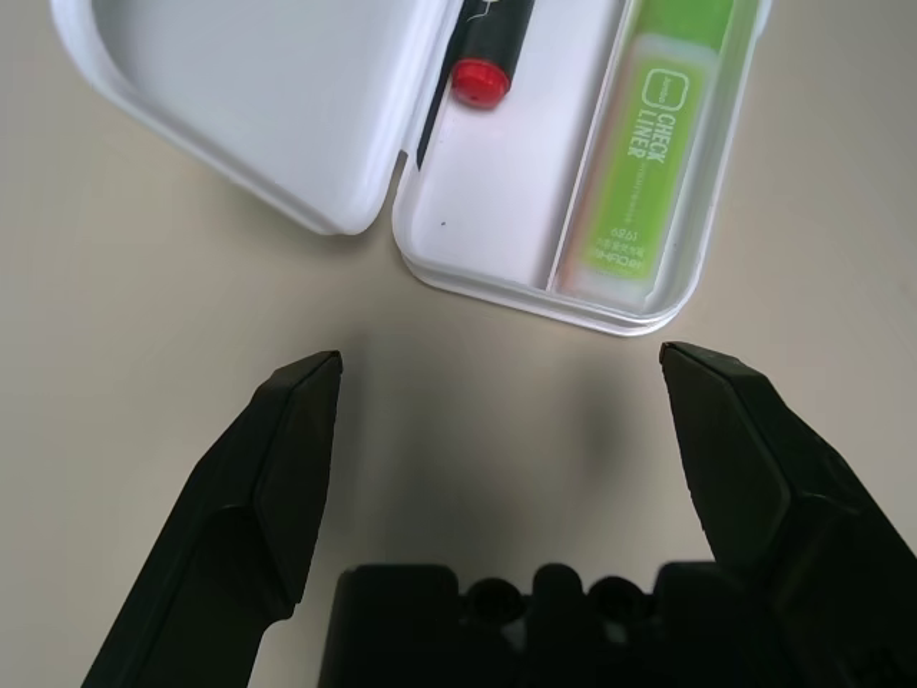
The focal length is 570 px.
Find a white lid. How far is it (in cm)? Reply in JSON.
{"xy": [291, 93], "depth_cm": 12.8}
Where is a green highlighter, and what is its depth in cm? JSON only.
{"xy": [625, 214], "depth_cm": 15.2}
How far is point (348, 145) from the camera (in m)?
0.148
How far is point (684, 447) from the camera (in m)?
0.112
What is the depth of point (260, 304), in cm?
16.7
